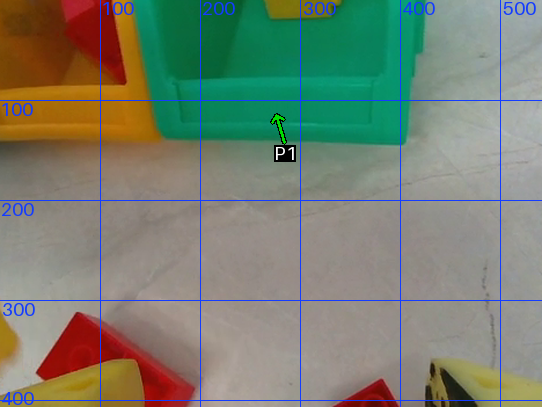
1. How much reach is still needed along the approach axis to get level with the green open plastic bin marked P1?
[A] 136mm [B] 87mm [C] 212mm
A
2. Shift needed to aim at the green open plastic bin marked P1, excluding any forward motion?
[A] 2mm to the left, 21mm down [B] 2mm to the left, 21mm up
B
